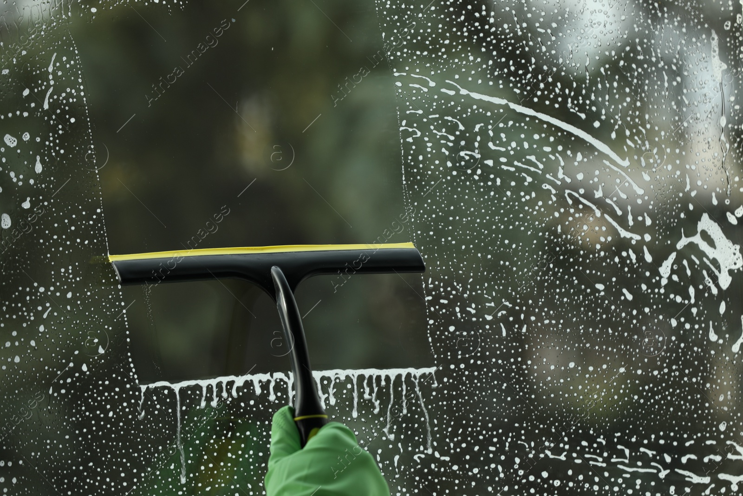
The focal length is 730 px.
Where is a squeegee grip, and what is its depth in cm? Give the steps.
Location: (299, 362)
Edges: (276, 265), (313, 435)
Size in pixels = √((313 − 276)² + (435 − 265)²) = 174 px
Real size ≈ 14.0 cm
Distance from the camera = focal length × real size / size in pixels = 730 × 14.0 / 174 = 58.7 cm
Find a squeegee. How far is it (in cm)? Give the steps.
Location: (278, 287)
Edges: (108, 259), (423, 270)
Size in pixels = √((423 − 108)² + (270 − 259)²) = 315 px
Real size ≈ 29.1 cm
Distance from the camera = focal length × real size / size in pixels = 730 × 29.1 / 315 = 67.4 cm
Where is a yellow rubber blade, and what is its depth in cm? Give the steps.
Location: (258, 249)
Edges: (108, 256), (412, 245)
Size in pixels = √((412 − 108)² + (256 − 245)²) = 304 px
Real size ≈ 28.8 cm
Distance from the camera = focal length × real size / size in pixels = 730 × 28.8 / 304 = 69.2 cm
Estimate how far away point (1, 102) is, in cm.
69.5
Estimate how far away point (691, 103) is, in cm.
82.1
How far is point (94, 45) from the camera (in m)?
0.698
